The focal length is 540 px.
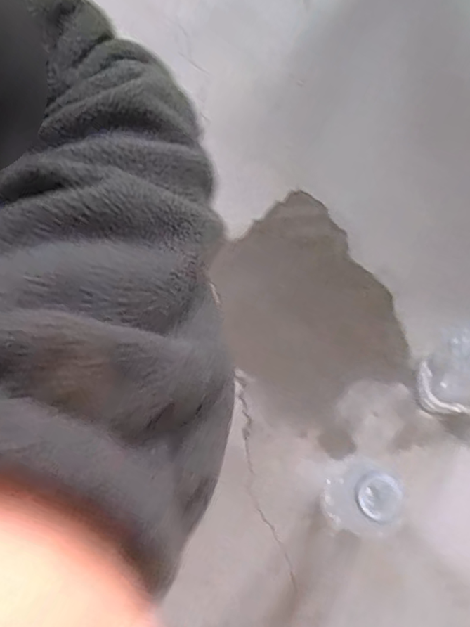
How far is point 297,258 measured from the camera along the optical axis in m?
0.749

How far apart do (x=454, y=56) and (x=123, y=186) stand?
93.4 centimetres

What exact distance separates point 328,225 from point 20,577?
0.718 meters

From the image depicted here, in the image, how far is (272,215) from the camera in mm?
778

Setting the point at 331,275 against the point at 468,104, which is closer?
the point at 331,275

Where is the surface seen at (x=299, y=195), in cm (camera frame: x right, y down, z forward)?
(9.2, -16.7, 77.7)

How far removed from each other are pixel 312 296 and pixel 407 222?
0.736ft

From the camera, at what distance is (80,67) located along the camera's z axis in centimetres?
22.7

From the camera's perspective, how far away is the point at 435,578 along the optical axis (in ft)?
2.015

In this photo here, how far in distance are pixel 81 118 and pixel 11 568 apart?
166 mm

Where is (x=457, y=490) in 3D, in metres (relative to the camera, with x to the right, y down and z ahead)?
(0.276, 0.220, 0.647)

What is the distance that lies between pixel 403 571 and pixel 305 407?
225 millimetres

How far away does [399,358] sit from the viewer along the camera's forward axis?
0.699 meters

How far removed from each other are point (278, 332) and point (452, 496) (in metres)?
0.299

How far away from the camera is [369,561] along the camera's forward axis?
0.607 metres

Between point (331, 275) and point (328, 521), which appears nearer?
point (328, 521)

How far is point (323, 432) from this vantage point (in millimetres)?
677

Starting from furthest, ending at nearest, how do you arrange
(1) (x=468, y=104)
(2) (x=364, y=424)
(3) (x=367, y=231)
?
(1) (x=468, y=104)
(3) (x=367, y=231)
(2) (x=364, y=424)

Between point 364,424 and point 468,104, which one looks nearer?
point 364,424

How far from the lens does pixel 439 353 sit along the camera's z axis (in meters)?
0.645

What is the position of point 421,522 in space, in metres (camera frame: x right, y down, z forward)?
(0.228, 0.255, 0.635)

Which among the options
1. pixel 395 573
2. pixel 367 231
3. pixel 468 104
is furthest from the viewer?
pixel 468 104

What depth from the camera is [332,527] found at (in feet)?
2.059
